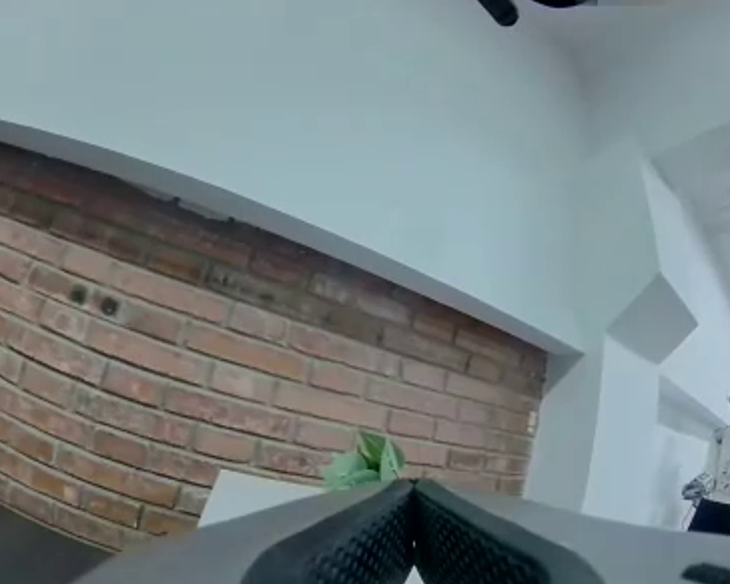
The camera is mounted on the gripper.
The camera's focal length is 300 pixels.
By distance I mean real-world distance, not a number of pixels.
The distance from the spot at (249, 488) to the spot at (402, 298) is 47.2 centimetres.
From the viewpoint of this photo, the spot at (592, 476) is 51.5 centimetres away.
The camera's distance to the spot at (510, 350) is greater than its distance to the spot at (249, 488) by 38.4 centimetres.
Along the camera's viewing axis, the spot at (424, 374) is 64.5 centimetres out.
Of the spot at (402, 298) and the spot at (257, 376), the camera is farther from the spot at (402, 298).
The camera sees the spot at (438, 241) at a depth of 58.4 centimetres.
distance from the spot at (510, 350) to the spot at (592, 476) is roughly 39.3 centimetres
